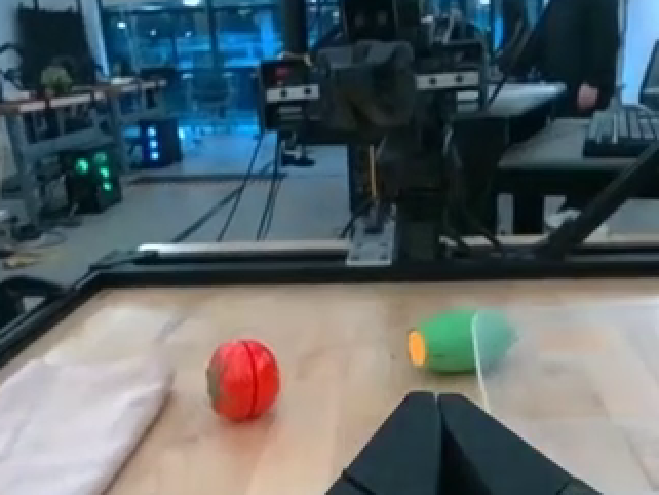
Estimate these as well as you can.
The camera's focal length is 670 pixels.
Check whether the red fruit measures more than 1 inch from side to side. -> yes
